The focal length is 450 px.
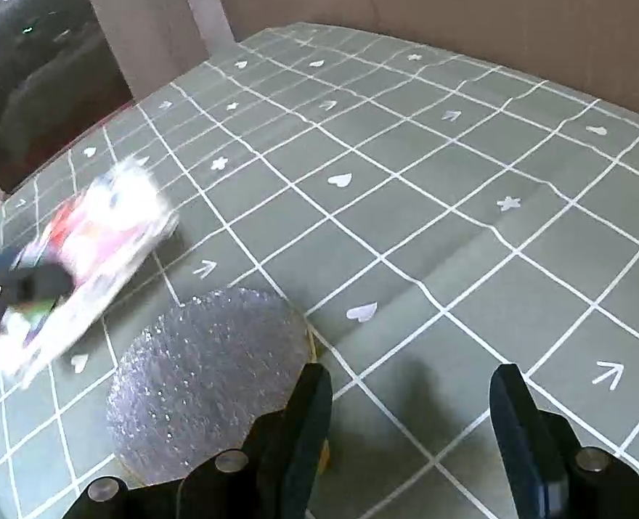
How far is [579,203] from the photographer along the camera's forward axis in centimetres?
20.7

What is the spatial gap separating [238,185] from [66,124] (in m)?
1.286

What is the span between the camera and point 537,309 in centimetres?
17.6

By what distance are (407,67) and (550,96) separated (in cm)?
13.2

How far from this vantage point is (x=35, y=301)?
16.7 cm

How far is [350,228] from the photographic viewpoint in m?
0.243

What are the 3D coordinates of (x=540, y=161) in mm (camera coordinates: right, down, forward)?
(129, -59, 237)

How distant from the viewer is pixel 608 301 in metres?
0.166

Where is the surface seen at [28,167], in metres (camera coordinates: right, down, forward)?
(-0.989, -0.294, 1.241)

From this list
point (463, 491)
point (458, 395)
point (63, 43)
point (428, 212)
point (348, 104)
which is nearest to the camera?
point (463, 491)

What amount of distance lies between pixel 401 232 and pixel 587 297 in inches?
3.93

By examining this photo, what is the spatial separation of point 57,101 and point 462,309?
1.443 meters

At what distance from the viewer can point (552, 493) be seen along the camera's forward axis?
0.062 meters

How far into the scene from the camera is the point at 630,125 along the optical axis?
0.773ft

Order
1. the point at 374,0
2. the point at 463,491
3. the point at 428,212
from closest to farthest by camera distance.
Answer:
the point at 463,491 → the point at 428,212 → the point at 374,0

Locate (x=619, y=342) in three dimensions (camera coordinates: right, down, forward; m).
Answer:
(0.122, 0.035, 0.152)

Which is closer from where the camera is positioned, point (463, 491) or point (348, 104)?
point (463, 491)

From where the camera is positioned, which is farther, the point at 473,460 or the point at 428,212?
the point at 428,212

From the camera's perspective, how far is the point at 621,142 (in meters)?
0.228

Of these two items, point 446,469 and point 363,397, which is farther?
point 363,397

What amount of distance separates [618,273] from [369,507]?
15.0cm

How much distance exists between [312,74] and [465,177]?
8.75 inches

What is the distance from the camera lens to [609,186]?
8.21 inches
